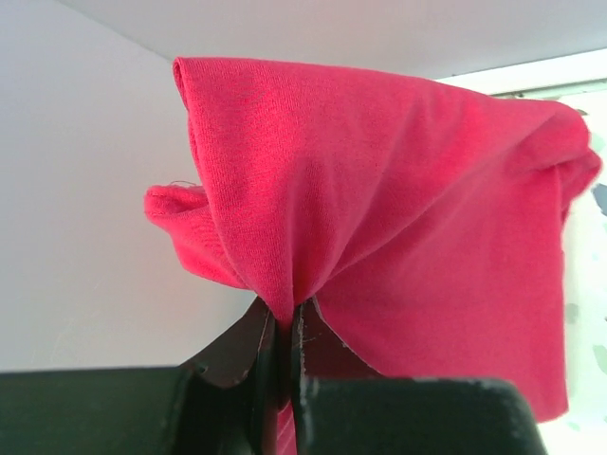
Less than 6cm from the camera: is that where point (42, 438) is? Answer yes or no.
yes
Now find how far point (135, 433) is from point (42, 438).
approximately 0.7cm
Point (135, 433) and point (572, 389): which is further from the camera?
point (572, 389)
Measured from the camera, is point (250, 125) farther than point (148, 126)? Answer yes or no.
no
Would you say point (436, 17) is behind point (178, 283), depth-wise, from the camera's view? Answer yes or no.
no
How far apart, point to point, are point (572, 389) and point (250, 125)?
approximately 27.3cm
